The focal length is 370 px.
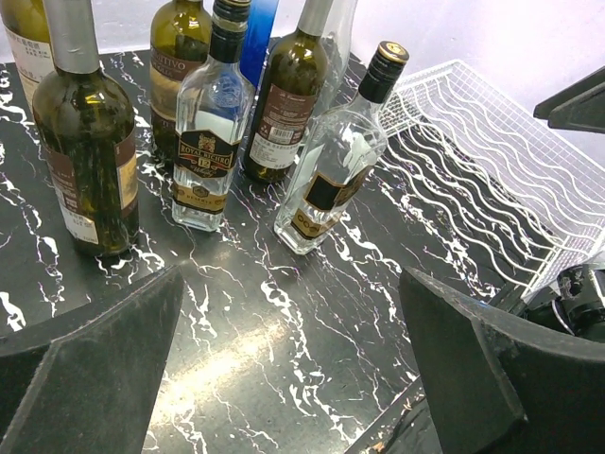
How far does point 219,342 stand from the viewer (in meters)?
0.406

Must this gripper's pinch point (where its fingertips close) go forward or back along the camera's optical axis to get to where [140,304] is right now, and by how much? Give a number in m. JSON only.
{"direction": "back", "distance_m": 0.041}

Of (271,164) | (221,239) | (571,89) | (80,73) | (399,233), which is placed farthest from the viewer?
(399,233)

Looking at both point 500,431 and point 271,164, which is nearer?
point 500,431

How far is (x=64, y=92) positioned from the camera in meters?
0.269

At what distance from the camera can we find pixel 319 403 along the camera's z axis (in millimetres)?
399

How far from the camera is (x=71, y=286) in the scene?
0.393m

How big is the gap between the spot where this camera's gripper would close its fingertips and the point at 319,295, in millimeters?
337

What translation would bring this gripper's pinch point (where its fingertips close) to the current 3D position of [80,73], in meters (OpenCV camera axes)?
(-0.154, -0.132, 0.116)

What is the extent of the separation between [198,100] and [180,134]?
0.048 meters

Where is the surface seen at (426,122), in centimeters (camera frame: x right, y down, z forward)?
(29.1, -23.8, 81.6)

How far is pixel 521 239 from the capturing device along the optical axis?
673mm

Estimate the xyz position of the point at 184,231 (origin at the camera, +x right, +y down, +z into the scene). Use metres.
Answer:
(-0.142, 0.001, 0.475)

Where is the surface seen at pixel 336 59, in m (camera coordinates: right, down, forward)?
(0.058, -0.247, 0.532)

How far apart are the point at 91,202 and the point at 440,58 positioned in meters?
0.751

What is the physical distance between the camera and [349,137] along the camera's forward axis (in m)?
0.359

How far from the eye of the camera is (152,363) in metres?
0.118

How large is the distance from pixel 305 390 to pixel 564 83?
67.3 cm

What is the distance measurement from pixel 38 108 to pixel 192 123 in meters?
0.121

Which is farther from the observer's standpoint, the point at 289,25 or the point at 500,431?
the point at 289,25

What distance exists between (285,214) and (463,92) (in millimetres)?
526

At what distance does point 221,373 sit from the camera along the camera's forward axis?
1.271 feet

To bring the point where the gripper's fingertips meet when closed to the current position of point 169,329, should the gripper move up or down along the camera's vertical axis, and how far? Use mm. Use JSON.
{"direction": "down", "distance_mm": 18}

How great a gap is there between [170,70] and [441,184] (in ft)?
1.686

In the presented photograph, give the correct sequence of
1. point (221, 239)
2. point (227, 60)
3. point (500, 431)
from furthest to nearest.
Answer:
point (221, 239), point (227, 60), point (500, 431)

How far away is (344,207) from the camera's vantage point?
0.445 m

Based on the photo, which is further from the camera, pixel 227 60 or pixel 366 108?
pixel 366 108
